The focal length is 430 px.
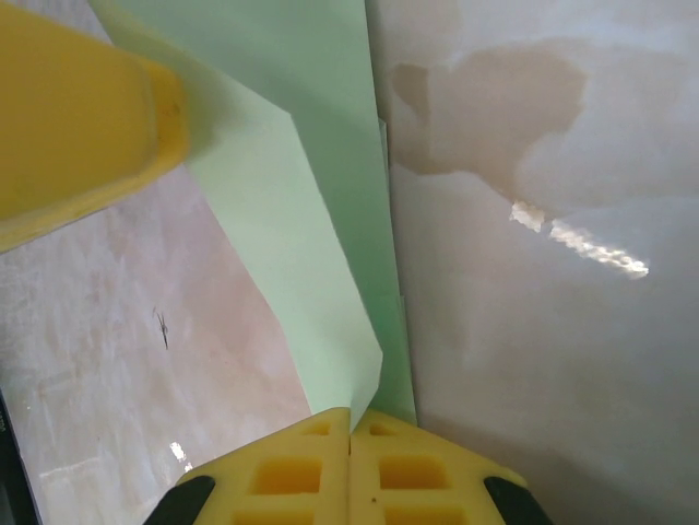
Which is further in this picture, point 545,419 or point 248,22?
point 248,22

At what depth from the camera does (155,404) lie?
0.524 feet

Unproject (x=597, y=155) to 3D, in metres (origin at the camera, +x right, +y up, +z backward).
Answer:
(0.040, 0.018, -0.069)

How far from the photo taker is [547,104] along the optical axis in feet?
0.244

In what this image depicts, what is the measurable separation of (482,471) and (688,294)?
0.130 ft

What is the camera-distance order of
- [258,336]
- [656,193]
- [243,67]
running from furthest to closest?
[258,336]
[243,67]
[656,193]

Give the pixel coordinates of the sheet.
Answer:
[295,164]

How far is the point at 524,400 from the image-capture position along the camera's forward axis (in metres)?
0.076

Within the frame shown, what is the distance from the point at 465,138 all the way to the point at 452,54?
0.018 metres

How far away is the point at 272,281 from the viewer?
0.107m

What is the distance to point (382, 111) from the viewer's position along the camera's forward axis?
0.097 meters

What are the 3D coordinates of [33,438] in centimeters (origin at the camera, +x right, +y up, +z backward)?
(-19.0, -10.3, -25.5)

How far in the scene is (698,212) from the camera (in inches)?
2.40

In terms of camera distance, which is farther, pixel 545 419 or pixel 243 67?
pixel 243 67

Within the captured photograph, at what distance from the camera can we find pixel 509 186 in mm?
78

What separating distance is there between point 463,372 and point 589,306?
0.026 m

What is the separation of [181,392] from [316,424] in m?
0.085

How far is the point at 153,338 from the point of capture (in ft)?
0.532
